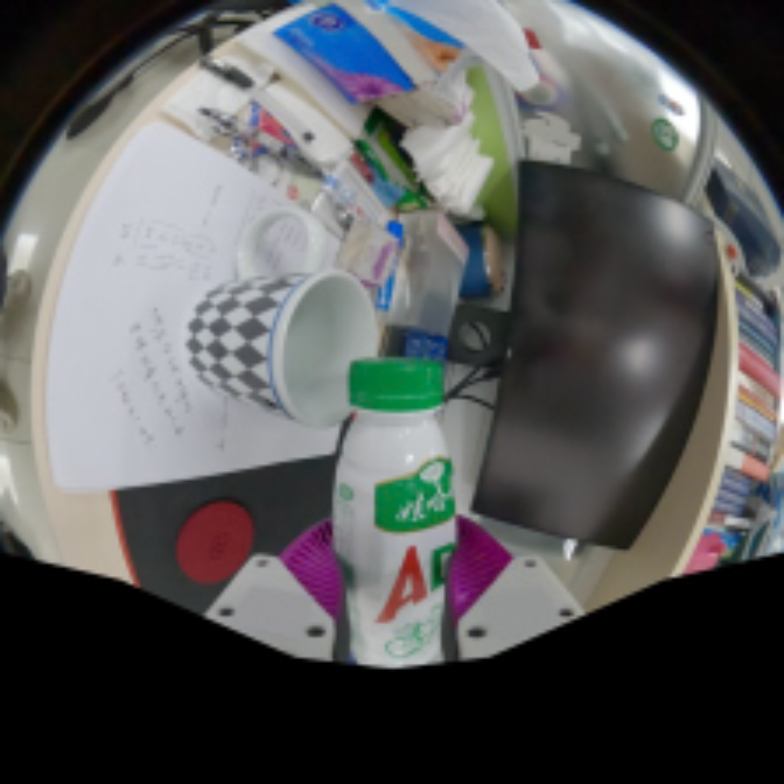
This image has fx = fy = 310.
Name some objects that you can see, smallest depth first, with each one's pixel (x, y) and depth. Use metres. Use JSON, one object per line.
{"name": "black red mouse pad", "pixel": [183, 544], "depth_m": 0.172}
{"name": "checkered cup", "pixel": [288, 348], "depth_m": 0.191}
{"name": "black monitor", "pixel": [614, 292], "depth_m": 0.302}
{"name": "blue tissue package", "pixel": [418, 344], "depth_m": 0.441}

